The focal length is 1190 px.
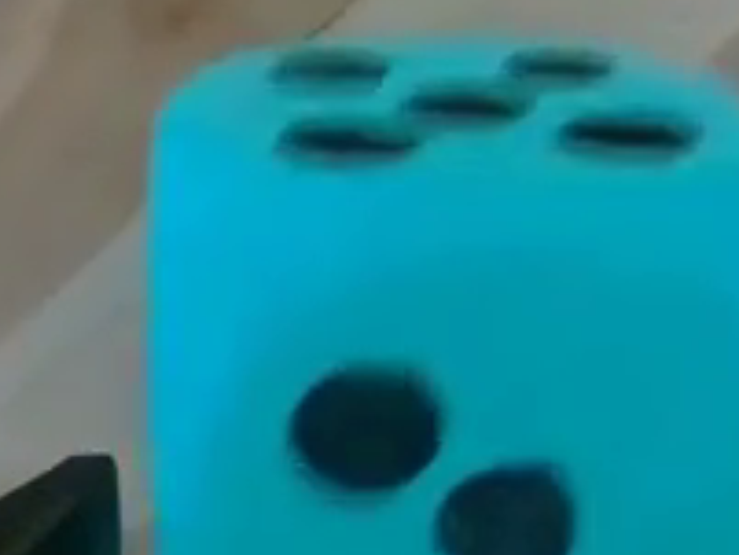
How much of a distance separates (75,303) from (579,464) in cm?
10.6

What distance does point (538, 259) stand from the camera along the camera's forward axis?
124mm

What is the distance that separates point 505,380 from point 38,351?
0.109 m

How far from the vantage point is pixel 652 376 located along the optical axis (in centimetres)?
12.9

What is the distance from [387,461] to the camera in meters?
0.129

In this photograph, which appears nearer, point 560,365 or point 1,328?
point 560,365

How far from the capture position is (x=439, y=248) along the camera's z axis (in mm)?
123

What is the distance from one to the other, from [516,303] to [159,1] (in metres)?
0.090

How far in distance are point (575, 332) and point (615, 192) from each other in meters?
0.015

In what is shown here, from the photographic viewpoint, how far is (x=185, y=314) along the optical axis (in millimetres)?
126

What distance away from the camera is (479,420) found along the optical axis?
128 mm

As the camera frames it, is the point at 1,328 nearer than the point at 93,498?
No

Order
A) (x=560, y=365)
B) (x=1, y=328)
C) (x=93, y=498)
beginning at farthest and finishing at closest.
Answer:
(x=1, y=328), (x=560, y=365), (x=93, y=498)

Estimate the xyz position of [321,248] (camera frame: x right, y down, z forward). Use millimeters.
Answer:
(-5, -3, 122)

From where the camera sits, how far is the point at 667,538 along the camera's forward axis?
0.138 m

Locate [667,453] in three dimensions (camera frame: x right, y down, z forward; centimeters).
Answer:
(3.3, 2.0, 13.3)

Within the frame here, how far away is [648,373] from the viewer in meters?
0.129

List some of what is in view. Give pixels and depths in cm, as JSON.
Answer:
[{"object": "teal foam die", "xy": [476, 446], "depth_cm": 13.0}]
